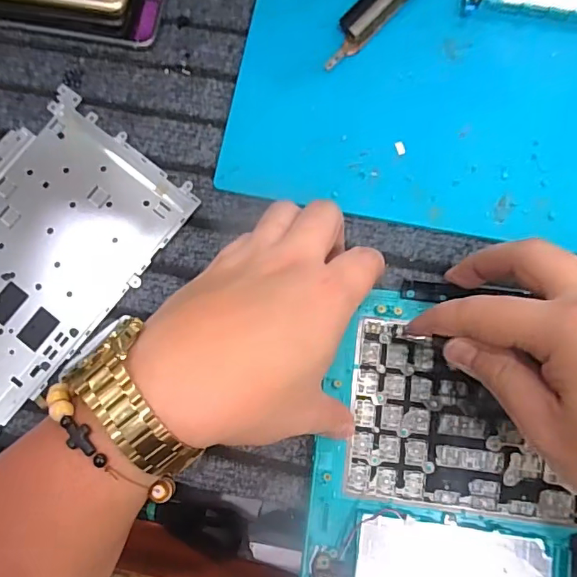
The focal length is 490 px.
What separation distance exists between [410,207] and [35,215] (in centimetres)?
24.2

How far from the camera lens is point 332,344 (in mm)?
238

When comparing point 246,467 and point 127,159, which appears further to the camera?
point 127,159

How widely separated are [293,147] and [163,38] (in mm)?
120

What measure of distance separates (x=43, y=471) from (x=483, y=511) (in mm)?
246

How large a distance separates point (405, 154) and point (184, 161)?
143 millimetres

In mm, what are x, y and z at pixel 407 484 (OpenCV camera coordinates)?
(69, 117, 292)

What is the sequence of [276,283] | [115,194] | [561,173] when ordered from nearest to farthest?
[276,283] → [115,194] → [561,173]

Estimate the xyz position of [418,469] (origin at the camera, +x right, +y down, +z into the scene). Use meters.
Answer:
(0.076, 0.108, 0.295)

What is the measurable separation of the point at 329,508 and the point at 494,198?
0.720 ft

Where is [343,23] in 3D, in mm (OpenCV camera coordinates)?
(31, -168, 375)

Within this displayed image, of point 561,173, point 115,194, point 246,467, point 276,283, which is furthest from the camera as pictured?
point 561,173

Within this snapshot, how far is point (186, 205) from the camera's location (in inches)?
13.05

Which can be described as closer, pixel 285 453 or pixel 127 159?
pixel 285 453

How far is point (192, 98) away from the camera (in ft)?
1.178

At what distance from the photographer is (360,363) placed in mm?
311

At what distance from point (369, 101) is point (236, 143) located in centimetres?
9.1

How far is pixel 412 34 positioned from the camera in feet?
1.250

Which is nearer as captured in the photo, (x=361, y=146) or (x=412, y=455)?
(x=412, y=455)

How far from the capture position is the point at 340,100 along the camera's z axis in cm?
36.5

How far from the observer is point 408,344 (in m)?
0.316

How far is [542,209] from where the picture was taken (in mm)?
355

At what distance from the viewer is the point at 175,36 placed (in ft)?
1.219
